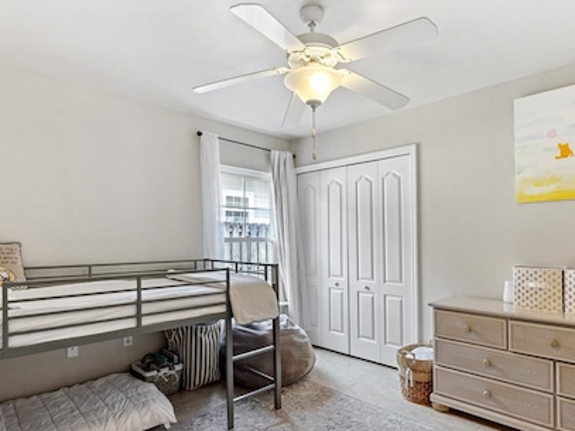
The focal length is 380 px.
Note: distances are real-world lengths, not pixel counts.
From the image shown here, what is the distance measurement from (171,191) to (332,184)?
1766 millimetres

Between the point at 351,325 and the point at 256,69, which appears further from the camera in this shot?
the point at 351,325

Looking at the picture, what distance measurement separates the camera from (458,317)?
269cm

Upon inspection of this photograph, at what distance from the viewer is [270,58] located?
2.64m

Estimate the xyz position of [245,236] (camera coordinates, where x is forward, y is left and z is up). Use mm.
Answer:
(4248, 471, -251)

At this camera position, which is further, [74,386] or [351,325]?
[351,325]

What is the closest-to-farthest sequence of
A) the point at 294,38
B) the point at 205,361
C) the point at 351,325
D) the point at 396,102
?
1. the point at 294,38
2. the point at 396,102
3. the point at 205,361
4. the point at 351,325

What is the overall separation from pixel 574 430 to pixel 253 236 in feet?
10.6

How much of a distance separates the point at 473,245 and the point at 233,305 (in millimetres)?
2111

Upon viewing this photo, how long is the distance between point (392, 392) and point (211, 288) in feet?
5.94

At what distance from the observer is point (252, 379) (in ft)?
10.6

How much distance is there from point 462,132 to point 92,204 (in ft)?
10.5

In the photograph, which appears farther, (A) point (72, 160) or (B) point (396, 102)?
(A) point (72, 160)

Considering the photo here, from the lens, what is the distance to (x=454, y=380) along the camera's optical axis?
8.76 ft

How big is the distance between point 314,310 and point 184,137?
7.96ft

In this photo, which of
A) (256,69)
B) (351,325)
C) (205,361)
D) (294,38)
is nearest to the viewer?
(294,38)

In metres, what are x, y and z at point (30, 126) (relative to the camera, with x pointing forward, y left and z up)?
(2.91, 1.90, 0.65)

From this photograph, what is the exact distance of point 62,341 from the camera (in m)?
2.05

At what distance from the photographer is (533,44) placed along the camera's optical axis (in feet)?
8.06

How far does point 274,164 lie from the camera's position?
4.47 metres

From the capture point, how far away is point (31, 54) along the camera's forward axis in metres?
2.70

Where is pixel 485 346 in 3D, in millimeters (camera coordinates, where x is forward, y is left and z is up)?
(2535, -1399, -932)

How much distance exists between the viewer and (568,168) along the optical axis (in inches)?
105
